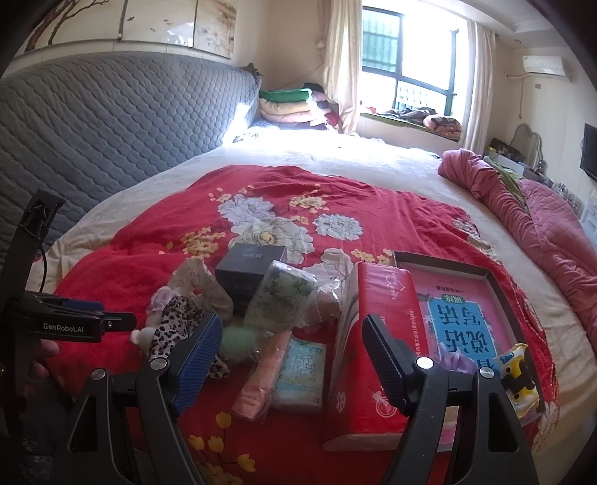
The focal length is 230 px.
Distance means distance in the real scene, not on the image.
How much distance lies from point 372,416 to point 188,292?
0.258 metres

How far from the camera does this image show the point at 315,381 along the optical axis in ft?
0.623

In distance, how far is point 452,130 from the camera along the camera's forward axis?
83.75 inches

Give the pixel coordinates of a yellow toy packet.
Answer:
[518,376]

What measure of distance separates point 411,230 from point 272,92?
1.813 m

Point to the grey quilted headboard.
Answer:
[111,130]

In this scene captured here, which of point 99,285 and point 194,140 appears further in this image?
point 194,140

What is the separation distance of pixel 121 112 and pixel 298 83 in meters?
2.388

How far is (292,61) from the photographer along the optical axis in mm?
2046

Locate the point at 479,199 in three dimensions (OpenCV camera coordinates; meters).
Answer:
(0.820, -0.251, 0.754)

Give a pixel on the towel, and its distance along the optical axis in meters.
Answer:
(261,376), 0.182 meters

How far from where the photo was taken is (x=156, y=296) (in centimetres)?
24.5

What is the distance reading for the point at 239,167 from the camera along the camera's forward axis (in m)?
0.686

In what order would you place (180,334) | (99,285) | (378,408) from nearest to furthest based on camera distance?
(378,408)
(180,334)
(99,285)

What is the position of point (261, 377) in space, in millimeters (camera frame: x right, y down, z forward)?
(-29, 107, 181)

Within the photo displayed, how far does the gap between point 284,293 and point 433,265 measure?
28.0 cm

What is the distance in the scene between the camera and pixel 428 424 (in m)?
0.044

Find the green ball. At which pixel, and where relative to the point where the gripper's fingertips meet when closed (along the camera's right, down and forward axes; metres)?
(237,341), offset (-0.058, 0.050, 0.086)

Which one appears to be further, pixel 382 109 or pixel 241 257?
pixel 382 109

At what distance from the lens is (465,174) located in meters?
0.814

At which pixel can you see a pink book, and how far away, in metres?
(466, 321), 0.267 metres

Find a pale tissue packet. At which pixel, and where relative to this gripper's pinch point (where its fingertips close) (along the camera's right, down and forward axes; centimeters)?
[302,373], offset (0.7, 7.3, 6.6)

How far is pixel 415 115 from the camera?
7.800 ft
